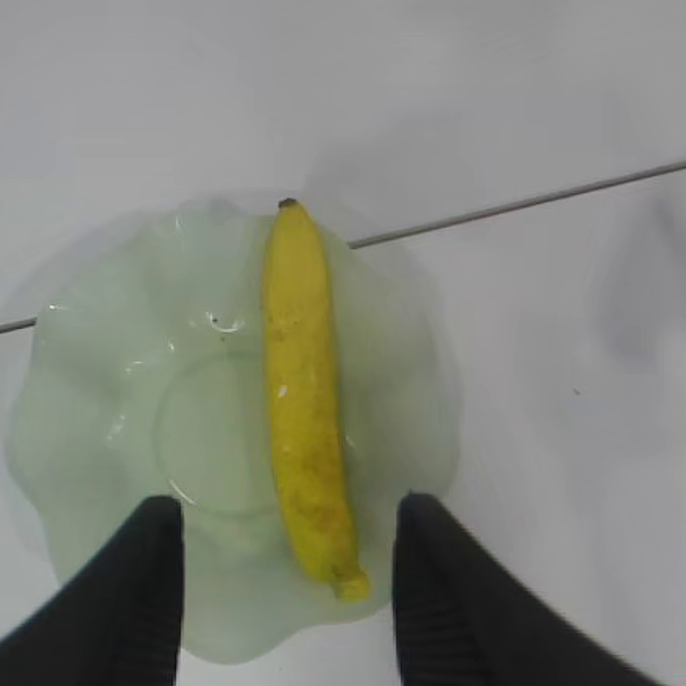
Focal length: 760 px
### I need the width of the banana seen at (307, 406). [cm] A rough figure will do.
~4 cm

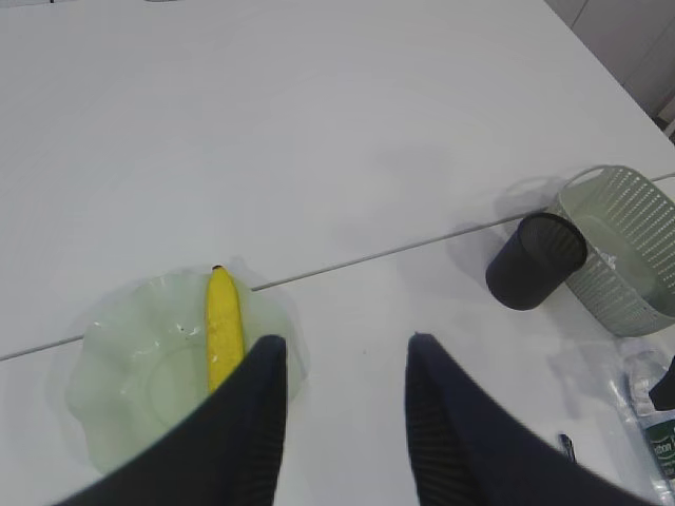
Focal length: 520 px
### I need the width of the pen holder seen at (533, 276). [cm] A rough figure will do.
~8 cm

